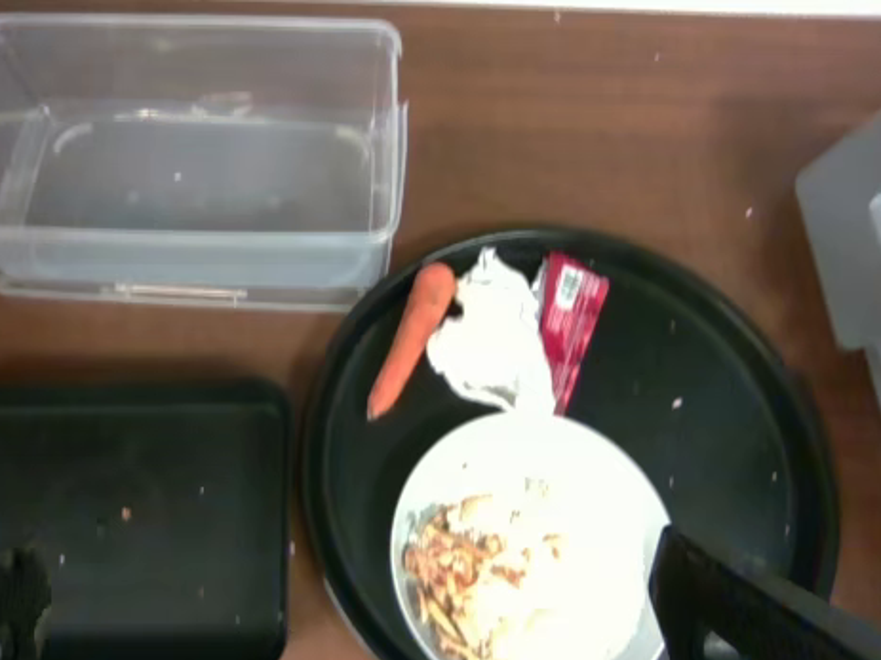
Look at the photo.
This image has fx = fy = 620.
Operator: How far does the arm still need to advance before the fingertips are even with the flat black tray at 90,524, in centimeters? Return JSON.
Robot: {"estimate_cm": 26.0}
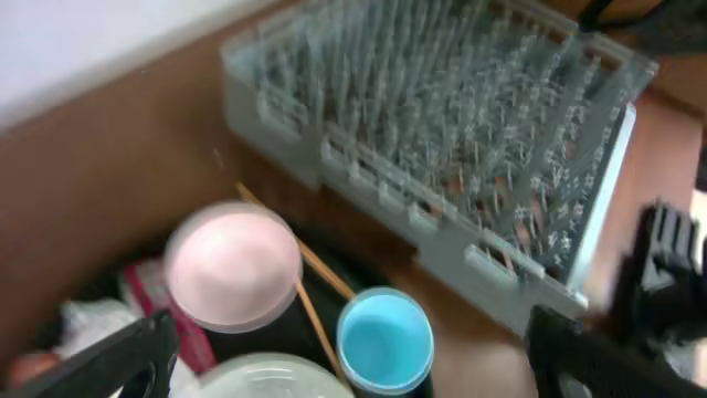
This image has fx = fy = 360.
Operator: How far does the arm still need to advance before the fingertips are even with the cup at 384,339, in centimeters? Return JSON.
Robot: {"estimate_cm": 16.6}
